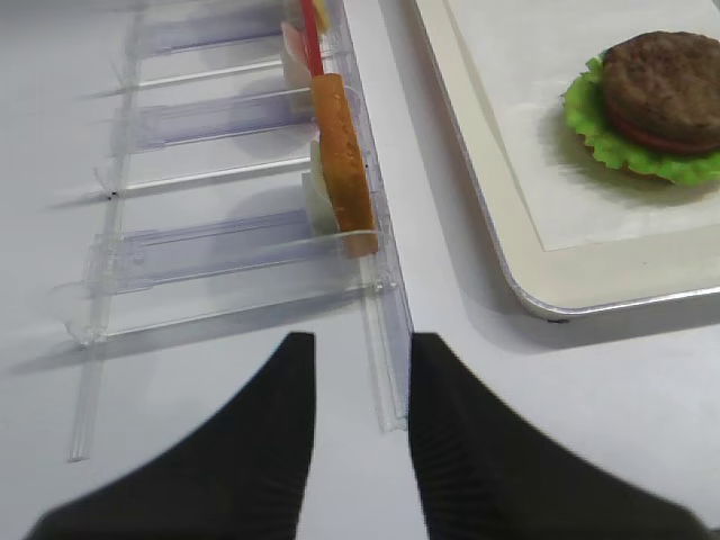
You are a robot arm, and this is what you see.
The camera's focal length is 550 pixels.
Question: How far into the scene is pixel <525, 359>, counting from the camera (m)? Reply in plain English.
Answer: The camera is separated from pixel <525, 359> by 0.289 meters.

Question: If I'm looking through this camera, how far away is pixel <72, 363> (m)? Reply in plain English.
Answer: The camera sees pixel <72, 363> at a depth of 0.309 meters.

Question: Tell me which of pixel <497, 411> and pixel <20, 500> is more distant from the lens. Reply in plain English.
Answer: Of pixel <497, 411> and pixel <20, 500>, the one with the larger depth is pixel <20, 500>.

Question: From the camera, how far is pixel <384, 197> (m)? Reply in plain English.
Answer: The distance between the lens and pixel <384, 197> is 0.356 meters.

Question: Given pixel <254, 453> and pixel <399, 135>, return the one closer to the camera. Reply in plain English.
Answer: Of pixel <254, 453> and pixel <399, 135>, the lower depth value goes to pixel <254, 453>.

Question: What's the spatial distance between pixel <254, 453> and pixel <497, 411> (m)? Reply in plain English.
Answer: As the crow flies, pixel <254, 453> to pixel <497, 411> is 0.037 meters.

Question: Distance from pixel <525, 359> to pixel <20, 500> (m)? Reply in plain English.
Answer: Measured in 3D, the distance from pixel <20, 500> to pixel <525, 359> is 0.261 meters.

